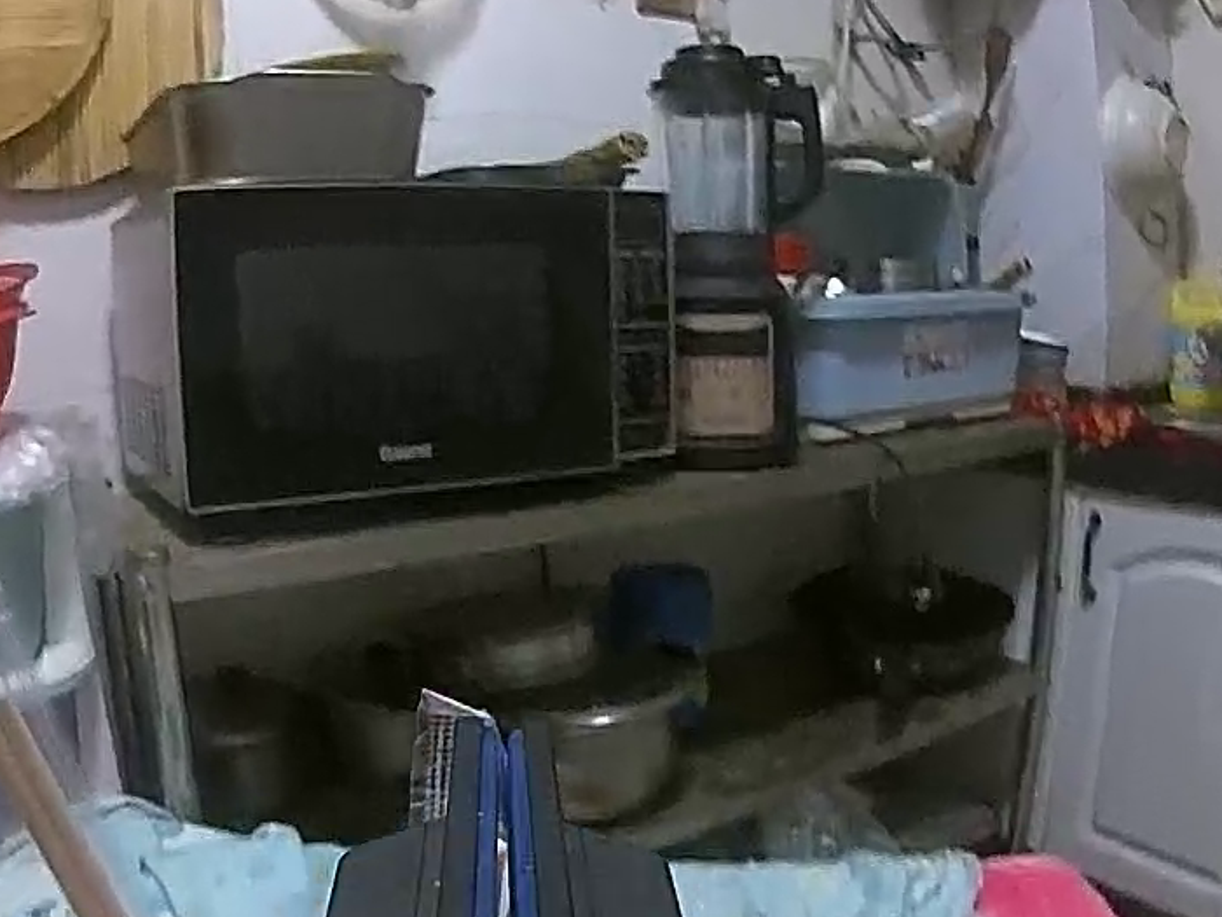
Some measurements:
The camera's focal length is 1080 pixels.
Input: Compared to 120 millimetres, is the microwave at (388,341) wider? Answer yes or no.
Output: Yes
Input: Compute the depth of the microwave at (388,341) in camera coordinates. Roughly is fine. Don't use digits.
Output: Eight hundred sixty-seven millimetres
